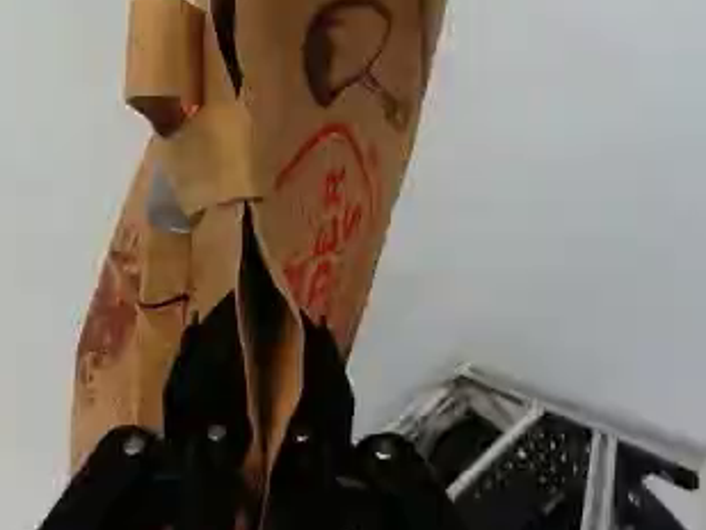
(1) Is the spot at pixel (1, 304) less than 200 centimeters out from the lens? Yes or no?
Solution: yes
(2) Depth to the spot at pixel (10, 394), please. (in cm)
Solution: 76.2
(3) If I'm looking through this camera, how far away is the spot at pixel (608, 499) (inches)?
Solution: 14.7
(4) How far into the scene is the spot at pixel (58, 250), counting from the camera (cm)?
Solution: 78.8
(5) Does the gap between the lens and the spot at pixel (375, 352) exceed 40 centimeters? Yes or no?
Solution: yes
